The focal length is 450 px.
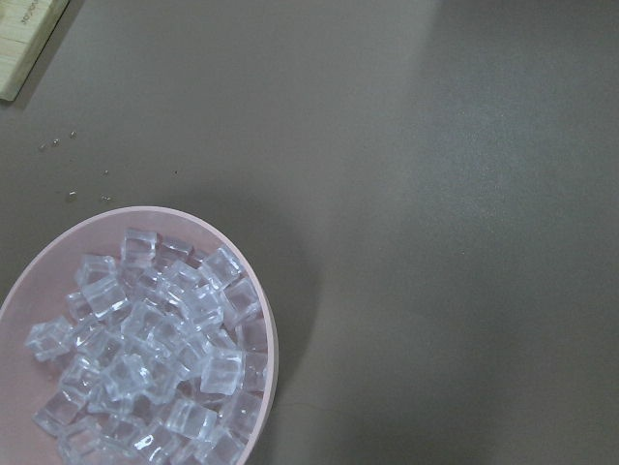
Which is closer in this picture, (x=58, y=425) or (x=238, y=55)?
(x=58, y=425)

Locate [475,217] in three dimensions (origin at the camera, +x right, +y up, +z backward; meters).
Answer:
(0.128, 0.011, -0.347)

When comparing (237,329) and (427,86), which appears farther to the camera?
(427,86)

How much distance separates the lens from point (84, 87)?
18.67 inches

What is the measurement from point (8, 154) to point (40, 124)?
0.046 metres

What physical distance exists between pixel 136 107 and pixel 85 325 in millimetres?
231

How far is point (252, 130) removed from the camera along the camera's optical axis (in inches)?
16.27

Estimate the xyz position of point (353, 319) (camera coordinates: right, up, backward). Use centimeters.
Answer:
(3.3, -6.8, -34.6)

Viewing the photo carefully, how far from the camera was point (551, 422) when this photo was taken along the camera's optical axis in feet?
0.980

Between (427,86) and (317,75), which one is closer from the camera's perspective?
(427,86)

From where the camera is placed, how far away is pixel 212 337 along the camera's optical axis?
1.013ft

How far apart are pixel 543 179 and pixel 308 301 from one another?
0.673 ft

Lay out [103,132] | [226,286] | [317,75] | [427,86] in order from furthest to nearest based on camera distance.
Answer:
[103,132], [317,75], [427,86], [226,286]

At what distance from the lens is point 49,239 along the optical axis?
43.0 cm

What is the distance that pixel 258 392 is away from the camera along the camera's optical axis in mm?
296

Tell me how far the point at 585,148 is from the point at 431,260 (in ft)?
0.479

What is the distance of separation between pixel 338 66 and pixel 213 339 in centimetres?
26.6

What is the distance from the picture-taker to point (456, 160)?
1.192ft

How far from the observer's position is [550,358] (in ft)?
1.014

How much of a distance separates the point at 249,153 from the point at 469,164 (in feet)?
0.626

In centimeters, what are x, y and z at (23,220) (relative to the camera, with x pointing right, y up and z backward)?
(-28.5, 1.1, -44.3)

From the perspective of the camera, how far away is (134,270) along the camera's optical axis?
33.0 centimetres

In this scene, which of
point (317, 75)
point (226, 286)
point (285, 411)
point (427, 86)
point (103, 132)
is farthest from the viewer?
point (103, 132)
